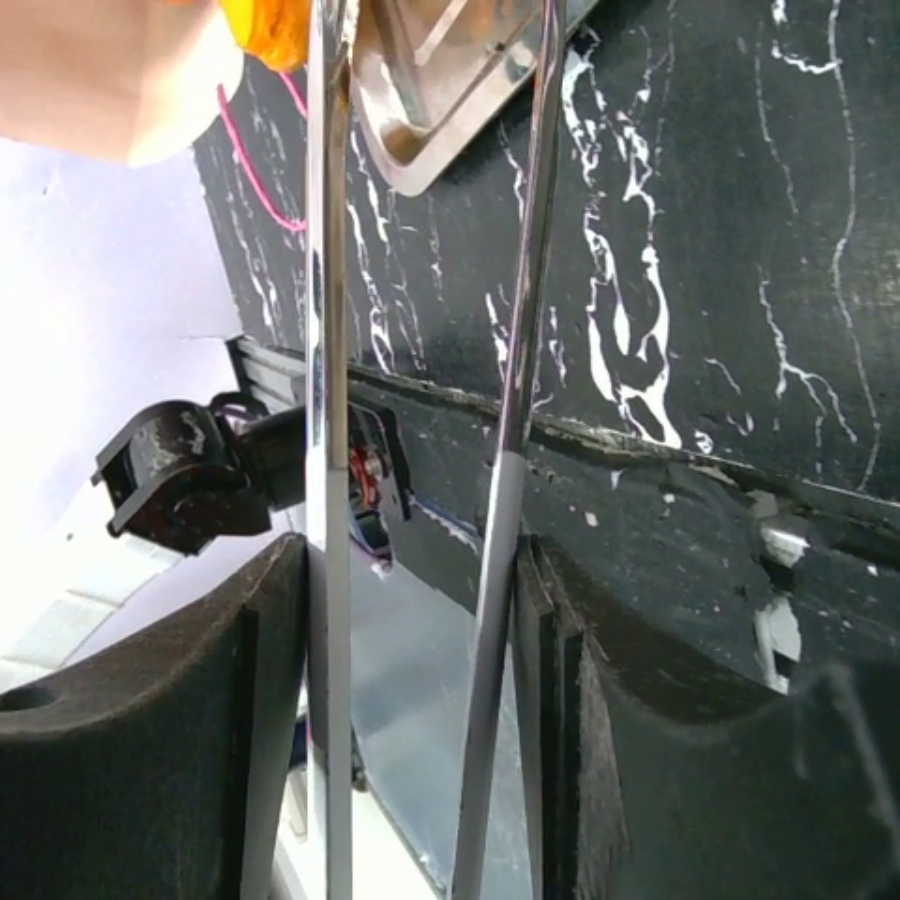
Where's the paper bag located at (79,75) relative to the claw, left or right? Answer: left
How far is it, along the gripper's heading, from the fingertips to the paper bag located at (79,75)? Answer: roughly 13.6 in
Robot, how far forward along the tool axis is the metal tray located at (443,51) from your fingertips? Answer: roughly 7.9 in
